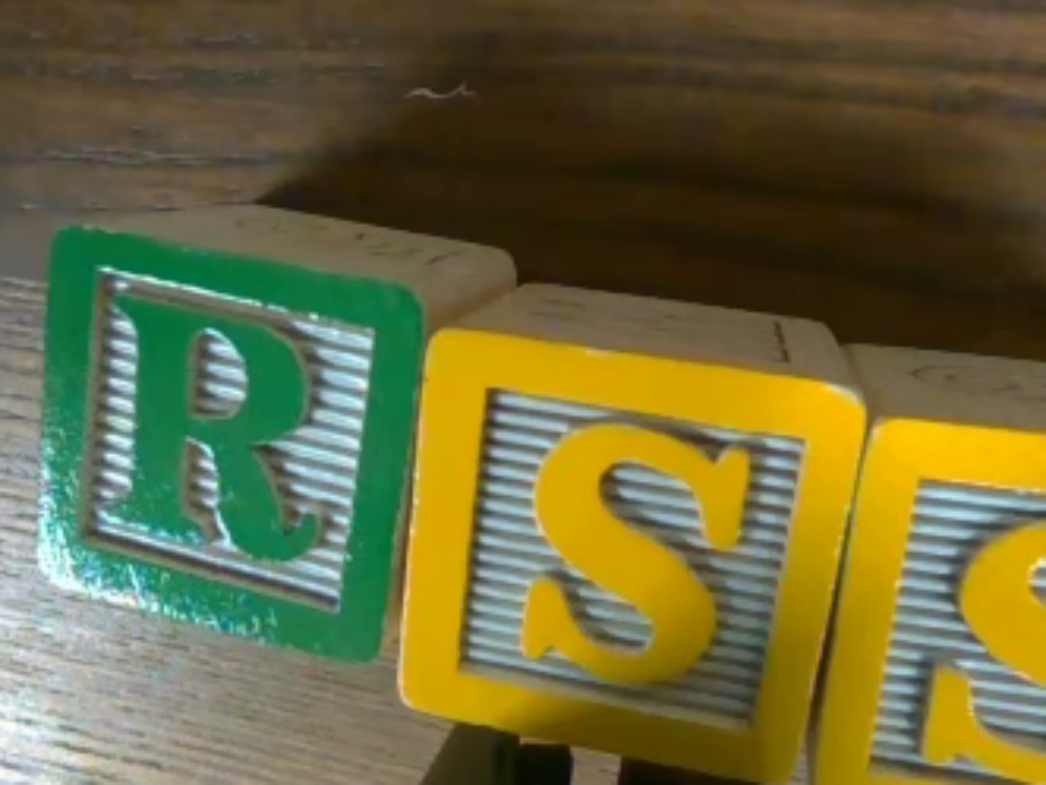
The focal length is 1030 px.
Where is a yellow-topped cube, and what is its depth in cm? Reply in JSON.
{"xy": [644, 424], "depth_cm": 7.1}
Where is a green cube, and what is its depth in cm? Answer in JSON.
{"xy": [237, 329], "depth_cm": 7.6}
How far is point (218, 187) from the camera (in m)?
0.106
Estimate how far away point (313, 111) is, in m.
0.102
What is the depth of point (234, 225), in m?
0.089
